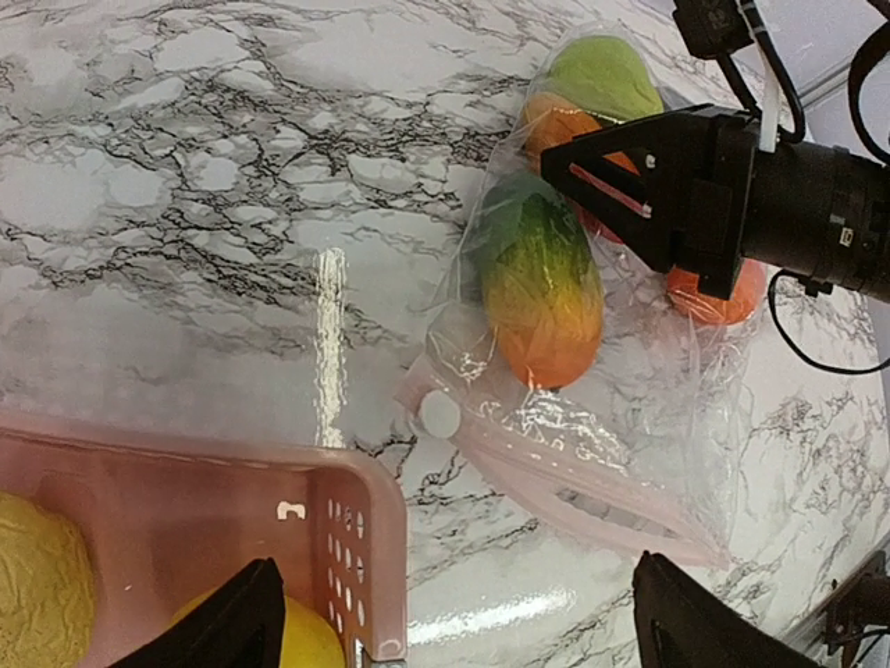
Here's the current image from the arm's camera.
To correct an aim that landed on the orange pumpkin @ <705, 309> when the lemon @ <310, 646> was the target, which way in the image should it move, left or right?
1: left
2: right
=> 1: left
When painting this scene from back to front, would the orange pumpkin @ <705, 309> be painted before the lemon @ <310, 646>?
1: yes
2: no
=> 1: yes
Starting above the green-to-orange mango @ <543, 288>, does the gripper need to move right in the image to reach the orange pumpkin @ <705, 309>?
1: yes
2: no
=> 1: yes
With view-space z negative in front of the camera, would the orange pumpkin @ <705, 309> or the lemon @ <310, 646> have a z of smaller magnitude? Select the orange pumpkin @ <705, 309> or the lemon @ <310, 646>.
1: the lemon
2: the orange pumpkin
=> 1: the lemon
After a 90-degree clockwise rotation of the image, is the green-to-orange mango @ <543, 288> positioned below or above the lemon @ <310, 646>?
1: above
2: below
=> 2: below
